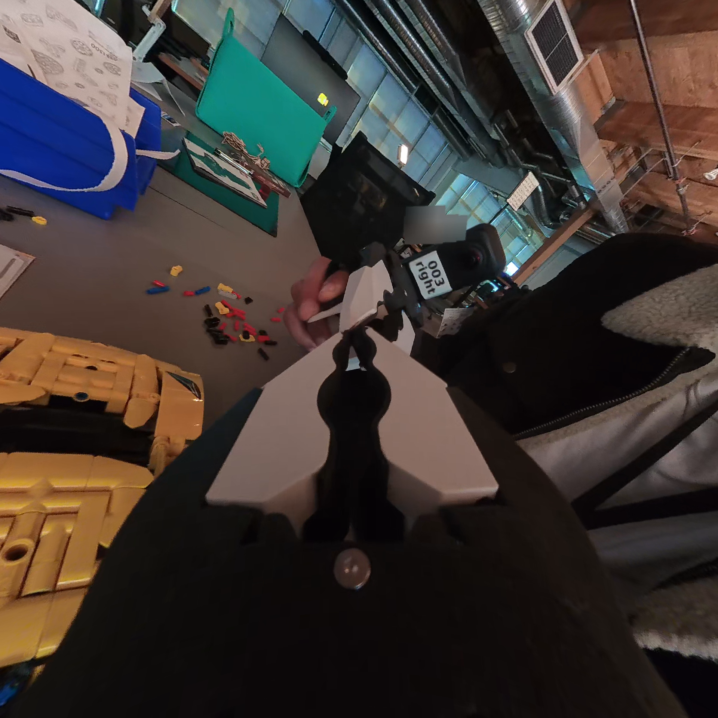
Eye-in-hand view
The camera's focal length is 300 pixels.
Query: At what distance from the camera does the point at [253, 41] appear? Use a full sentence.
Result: The distance from the camera to the point at [253, 41] is 494.5 centimetres.
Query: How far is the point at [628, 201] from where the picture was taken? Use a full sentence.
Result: The point at [628, 201] has a depth from the camera of 451.1 centimetres.
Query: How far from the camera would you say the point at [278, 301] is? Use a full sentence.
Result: In camera coordinates, the point at [278, 301] has a depth of 46.3 centimetres.
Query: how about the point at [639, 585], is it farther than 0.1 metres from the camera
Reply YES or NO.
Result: YES
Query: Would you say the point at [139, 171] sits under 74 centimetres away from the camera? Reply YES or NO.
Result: YES
